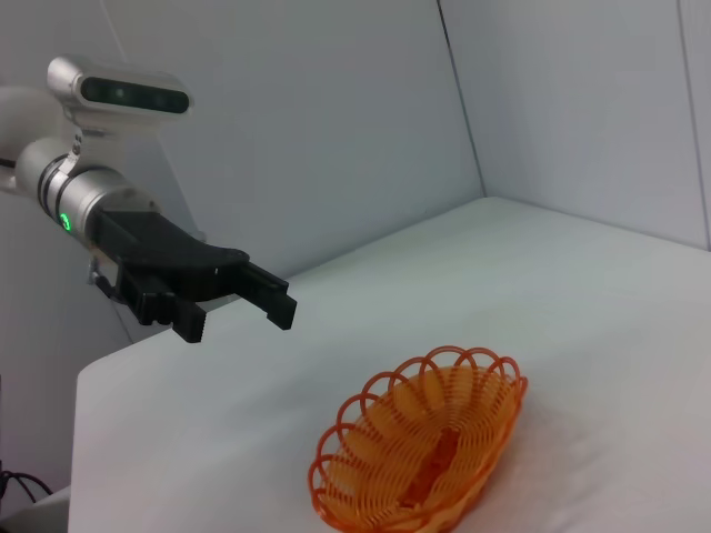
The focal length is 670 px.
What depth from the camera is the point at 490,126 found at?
3.008 ft

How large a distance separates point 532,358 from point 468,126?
509 millimetres

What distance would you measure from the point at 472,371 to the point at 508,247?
31.9cm

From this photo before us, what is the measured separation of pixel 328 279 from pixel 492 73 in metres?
0.34

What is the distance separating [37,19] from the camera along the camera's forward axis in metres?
1.05

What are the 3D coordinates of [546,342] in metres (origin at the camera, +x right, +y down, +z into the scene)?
(0.154, 0.063, 0.569)

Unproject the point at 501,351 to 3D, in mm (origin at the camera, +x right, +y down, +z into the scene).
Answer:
(119, 72, 578)

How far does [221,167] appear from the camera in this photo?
87.6 cm

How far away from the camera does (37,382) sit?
1202 mm

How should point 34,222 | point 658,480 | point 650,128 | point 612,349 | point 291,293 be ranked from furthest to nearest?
point 34,222 → point 291,293 → point 650,128 → point 612,349 → point 658,480

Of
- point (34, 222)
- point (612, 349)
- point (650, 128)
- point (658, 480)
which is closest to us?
point (658, 480)

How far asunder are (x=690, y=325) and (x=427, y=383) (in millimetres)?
210

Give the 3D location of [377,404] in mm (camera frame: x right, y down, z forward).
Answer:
(11, 105, 516)

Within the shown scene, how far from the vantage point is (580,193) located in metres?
0.79

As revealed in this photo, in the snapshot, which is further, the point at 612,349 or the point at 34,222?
the point at 34,222

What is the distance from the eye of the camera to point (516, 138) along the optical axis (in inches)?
34.14

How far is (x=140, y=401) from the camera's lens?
2.343 ft

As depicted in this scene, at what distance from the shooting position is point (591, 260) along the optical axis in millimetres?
690

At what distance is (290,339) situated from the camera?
0.74 metres

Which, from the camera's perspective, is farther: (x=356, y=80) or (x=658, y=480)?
(x=356, y=80)

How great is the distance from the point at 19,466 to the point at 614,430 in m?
1.14

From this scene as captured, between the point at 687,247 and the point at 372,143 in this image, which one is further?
the point at 372,143

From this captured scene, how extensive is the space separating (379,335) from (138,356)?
13.28 inches
